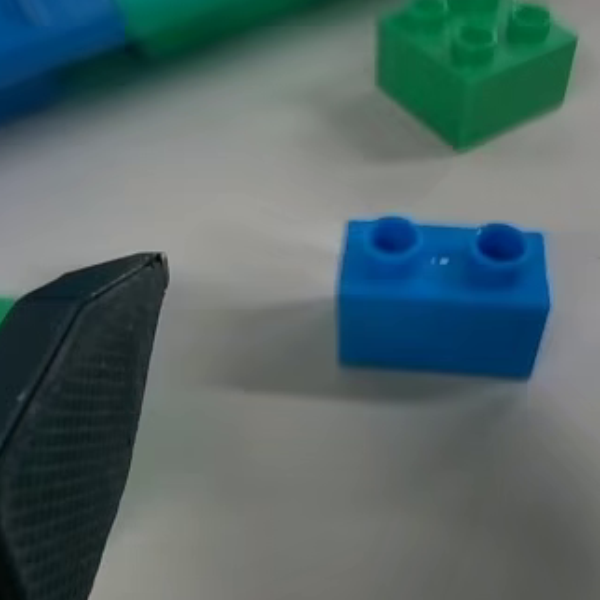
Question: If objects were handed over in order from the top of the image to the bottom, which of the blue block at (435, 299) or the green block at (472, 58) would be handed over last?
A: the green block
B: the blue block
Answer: B

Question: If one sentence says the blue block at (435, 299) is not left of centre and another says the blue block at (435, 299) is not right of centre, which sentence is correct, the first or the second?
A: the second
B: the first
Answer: B

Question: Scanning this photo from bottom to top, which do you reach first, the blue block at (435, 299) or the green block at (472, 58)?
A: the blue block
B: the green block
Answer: A

